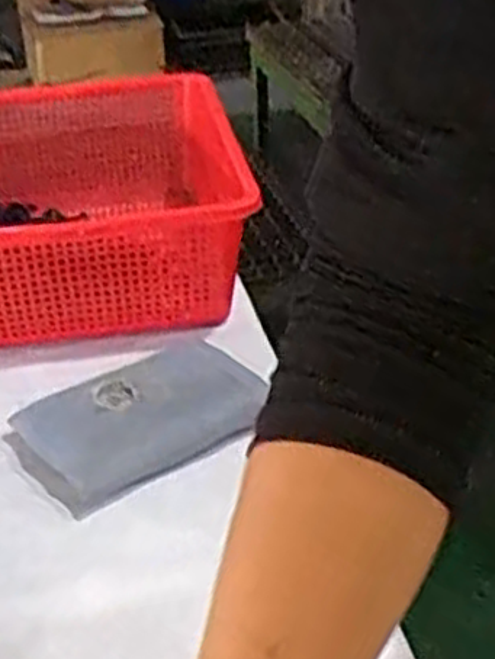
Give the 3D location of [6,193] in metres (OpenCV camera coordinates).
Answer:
(-0.249, -0.139, 1.026)

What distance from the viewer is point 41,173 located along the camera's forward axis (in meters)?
1.06

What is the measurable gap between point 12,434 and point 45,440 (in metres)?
0.06

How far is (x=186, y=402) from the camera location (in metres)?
0.66

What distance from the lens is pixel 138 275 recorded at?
2.547ft

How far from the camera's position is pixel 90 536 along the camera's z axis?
60.4cm

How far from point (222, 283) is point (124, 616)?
320 mm

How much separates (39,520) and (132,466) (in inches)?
2.75

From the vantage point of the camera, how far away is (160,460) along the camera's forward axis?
0.64 meters

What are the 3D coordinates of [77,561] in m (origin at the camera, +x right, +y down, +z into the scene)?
(-0.104, 0.141, 0.586)

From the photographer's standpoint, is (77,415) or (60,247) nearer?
(77,415)

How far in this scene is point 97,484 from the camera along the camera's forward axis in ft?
2.01

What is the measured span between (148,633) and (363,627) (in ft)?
0.82

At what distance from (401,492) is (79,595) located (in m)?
0.30

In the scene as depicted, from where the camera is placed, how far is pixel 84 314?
0.78 m

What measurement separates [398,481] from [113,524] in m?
0.33

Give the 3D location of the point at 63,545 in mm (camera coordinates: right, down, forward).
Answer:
(-115, 134, 599)

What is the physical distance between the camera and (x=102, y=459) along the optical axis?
2.053ft

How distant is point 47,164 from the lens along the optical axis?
1.07m
